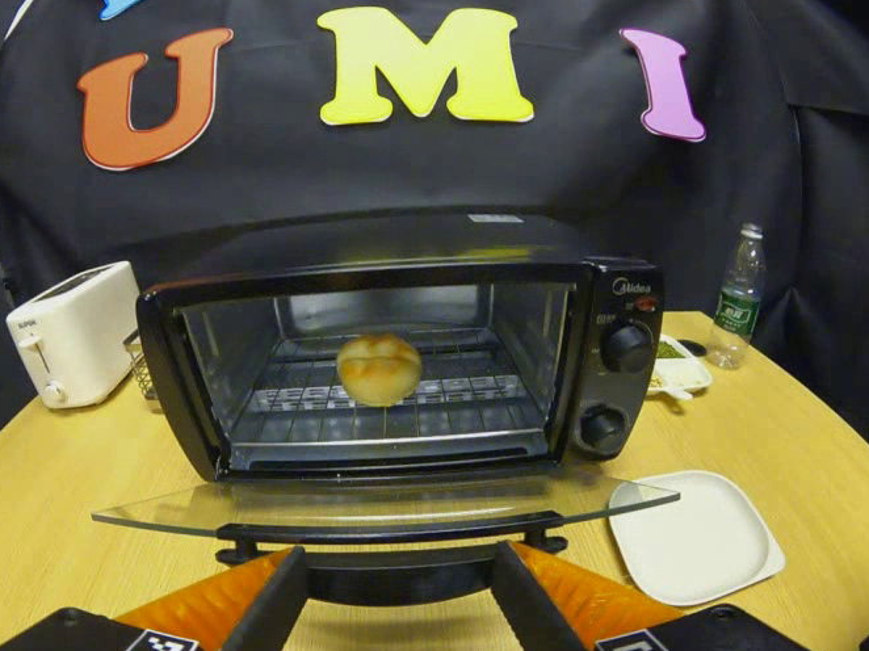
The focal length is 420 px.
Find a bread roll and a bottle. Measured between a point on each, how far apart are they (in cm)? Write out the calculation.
Bread roll: at (378, 362), depth ≈ 31.4 cm
Bottle: at (746, 271), depth ≈ 36.1 cm
Offset in the image plane ≈ 44.4 cm
Depth offset = 36.1 − 31.4 = 4.7 cm
Distance = √(offset in the image plane² + depth offset²) = √(44.4² + 4.7²) = 44.6 cm
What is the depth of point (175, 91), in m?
0.439
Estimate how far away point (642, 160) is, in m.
0.536
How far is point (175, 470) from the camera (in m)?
0.338
